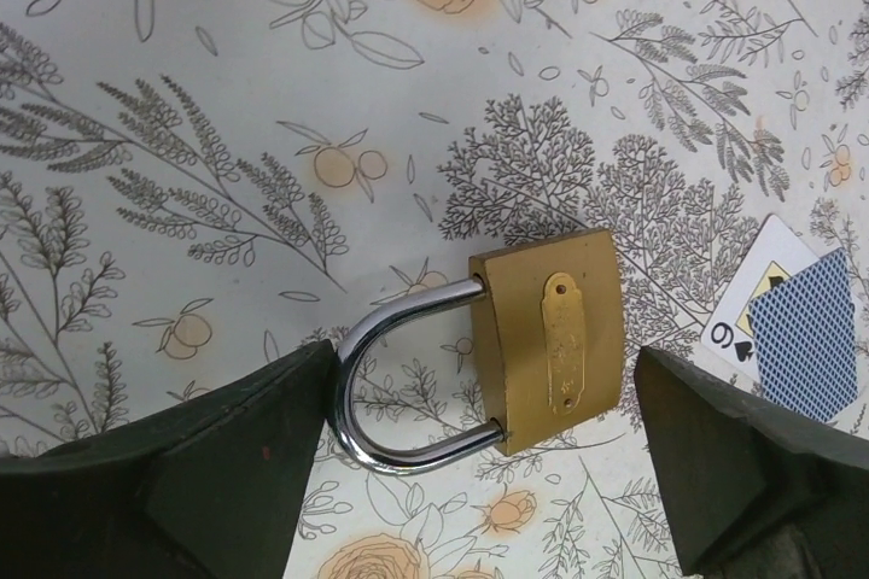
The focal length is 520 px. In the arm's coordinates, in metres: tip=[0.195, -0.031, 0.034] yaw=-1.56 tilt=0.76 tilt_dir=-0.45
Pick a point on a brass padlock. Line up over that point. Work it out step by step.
Brass padlock: at (538, 290)
Spot straight below the gripper: (461, 337)
Error right in the picture ≈ 0.019 m
Error up in the picture ≈ 0.018 m
Picture right, in the arm's axes = (cos(yaw), sin(yaw)) = (cos(-1.56), sin(-1.56)) = (0.011, -1.000)
Picture up, in the arm's axes = (-sin(yaw), cos(yaw)) = (1.000, 0.011)
Move = error right · picture right + error up · picture up = 0.019 · (0.011, -1.000) + 0.018 · (1.000, 0.011) = (0.018, -0.019) m
Target = tip + move = (0.195, -0.031) + (0.018, -0.019) = (0.213, -0.050) m
Distance to move = √(0.018² + (-0.019)²) = 0.026 m
Already lined up (within 0.02 m)? 0.026 ≥ 0.02, so no
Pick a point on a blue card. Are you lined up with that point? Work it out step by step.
Blue card: at (802, 314)
Spot straight below the gripper: (461, 337)
Error right in the picture ≈ 0.166 m
Error up in the picture ≈ -0.009 m (measured in the arm's xy plane; from this camera angle, the point appears above the landing spot)
Picture right, in the arm's axes = (cos(yaw), sin(yaw)) = (cos(-1.56), sin(-1.56)) = (0.011, -1.000)
Picture up, in the arm's axes = (-sin(yaw), cos(yaw)) = (1.000, 0.011)
Move = error right · picture right + error up · picture up = 0.166 · (0.011, -1.000) + (-0.009) · (1.000, 0.011) = (-0.007, -0.166) m
Target = tip + move = (0.195, -0.031) + (-0.007, -0.166) = (0.188, -0.197) m
Distance to move = √((-0.007)² + (-0.166)²) = 0.166 m
Lined up (within 0.02 m)? 0.166 ≥ 0.02, so no
